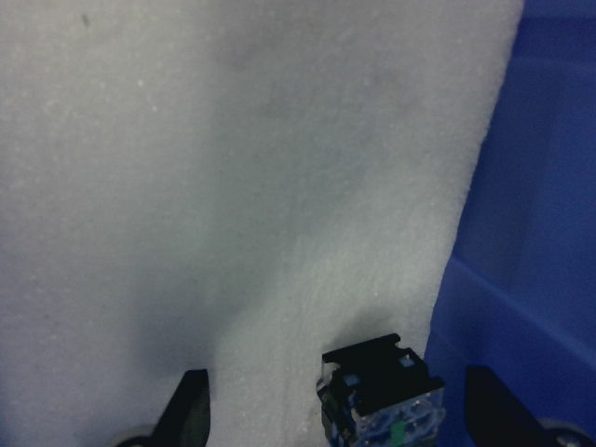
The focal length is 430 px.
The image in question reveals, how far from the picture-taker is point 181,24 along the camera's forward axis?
0.370 feet

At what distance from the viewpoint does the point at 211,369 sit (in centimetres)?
15.5

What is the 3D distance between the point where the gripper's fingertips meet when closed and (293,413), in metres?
0.028

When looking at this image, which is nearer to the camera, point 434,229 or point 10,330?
point 10,330

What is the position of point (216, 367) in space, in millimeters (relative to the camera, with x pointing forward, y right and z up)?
(155, -30, -51)

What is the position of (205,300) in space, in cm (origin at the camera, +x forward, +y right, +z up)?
(14.5, -3.2, -2.5)

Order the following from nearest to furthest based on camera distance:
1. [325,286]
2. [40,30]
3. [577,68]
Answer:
[40,30] < [577,68] < [325,286]

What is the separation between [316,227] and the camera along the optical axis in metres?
0.148

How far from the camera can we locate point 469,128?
5.95 inches

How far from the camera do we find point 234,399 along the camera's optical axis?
0.161 metres

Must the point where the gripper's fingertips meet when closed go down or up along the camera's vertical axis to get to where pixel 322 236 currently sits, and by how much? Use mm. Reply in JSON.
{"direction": "up", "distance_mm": 54}

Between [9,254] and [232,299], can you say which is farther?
[232,299]

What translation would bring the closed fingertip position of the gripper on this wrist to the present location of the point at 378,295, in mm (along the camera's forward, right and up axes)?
(7, 18, 30)

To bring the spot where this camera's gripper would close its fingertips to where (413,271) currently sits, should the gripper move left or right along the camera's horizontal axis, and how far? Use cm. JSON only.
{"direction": "right", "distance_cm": 3.1}

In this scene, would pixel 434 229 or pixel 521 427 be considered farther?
pixel 434 229

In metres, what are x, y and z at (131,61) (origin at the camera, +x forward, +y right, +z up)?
(0.113, -0.044, 0.043)

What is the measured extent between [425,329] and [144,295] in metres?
0.114

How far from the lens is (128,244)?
13.1 centimetres

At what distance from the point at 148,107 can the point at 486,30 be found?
0.108m

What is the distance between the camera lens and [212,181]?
0.131 m

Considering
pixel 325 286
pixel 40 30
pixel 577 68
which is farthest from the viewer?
pixel 325 286

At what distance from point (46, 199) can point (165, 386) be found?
0.076 metres

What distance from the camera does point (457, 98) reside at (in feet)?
0.477

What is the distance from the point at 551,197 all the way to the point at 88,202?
0.142 meters

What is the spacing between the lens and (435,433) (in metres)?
0.169

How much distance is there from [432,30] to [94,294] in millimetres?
133

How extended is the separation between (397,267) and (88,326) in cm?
10.9
